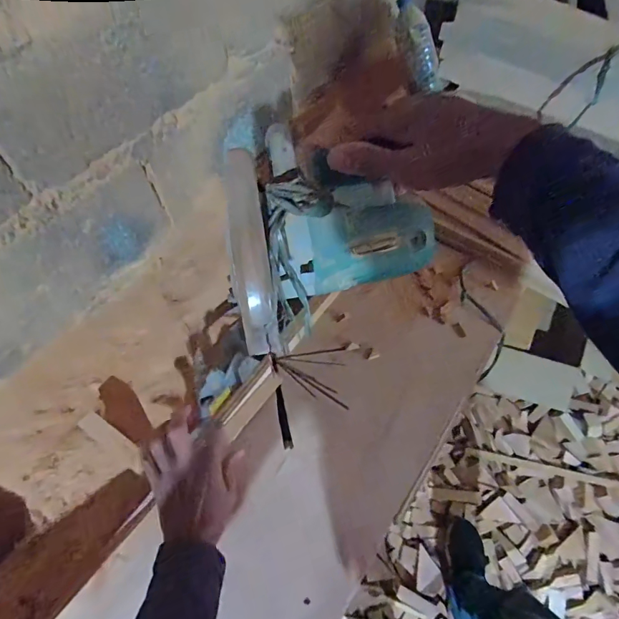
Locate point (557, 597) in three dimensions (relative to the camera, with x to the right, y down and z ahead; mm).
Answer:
(718, 833, 1183)

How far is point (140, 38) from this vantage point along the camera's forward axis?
2.020ft

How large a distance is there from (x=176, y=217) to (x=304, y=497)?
58.9 centimetres

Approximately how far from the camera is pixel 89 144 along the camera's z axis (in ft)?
2.084

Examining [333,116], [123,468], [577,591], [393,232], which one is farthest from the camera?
[577,591]

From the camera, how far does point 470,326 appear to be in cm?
74.1

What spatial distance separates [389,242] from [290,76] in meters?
0.634

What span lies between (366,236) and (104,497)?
575 millimetres

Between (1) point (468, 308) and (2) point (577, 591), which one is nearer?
(1) point (468, 308)

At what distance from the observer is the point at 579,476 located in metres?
1.301

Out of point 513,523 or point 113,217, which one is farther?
point 513,523

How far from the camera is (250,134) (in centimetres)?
89.7

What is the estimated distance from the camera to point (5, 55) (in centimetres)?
49.7

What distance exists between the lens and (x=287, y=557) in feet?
1.928

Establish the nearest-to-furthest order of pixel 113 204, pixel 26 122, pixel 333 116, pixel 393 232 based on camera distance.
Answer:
pixel 393 232 < pixel 26 122 < pixel 113 204 < pixel 333 116

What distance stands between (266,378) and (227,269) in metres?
0.350

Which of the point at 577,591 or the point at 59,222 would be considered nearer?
the point at 59,222

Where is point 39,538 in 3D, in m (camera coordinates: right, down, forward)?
(-0.411, 0.350, 0.647)

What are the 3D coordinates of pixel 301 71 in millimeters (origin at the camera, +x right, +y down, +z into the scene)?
(-16, -525, 938)

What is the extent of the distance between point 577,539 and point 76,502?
1.354 meters

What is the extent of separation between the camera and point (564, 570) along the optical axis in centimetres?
120.4

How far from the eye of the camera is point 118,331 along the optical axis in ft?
2.705

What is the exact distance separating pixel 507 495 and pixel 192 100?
1.368 metres
